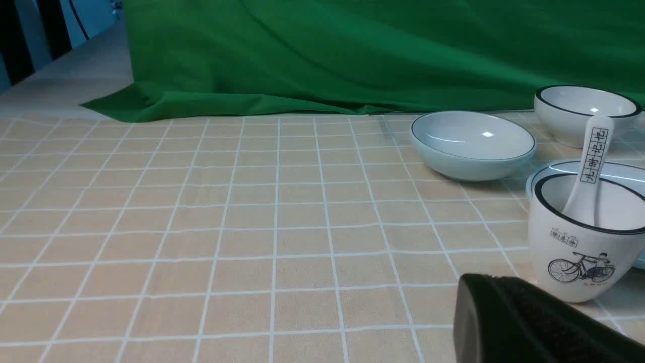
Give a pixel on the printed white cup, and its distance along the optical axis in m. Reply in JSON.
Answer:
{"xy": [579, 237], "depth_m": 0.292}

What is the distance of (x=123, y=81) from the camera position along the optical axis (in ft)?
2.40

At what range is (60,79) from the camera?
741mm

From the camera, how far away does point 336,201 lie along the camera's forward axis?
44.4cm

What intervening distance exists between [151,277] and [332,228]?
15.5 centimetres

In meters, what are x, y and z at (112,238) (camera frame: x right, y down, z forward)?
(-0.181, 0.044, 0.389)

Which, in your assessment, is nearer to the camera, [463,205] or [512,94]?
[463,205]

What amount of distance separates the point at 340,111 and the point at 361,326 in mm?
387

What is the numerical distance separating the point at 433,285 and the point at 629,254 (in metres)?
0.13

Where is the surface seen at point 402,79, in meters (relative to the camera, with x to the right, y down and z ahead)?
(0.109, -0.150, 0.632)

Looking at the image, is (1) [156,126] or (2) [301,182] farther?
(1) [156,126]

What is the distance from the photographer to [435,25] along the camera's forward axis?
23.95 inches

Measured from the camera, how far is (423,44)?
2.021ft

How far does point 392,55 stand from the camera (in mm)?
618

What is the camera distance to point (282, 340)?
0.30 metres

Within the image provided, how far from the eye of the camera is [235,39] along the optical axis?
0.60m

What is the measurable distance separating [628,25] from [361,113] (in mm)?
381

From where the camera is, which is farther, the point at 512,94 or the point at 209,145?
the point at 512,94
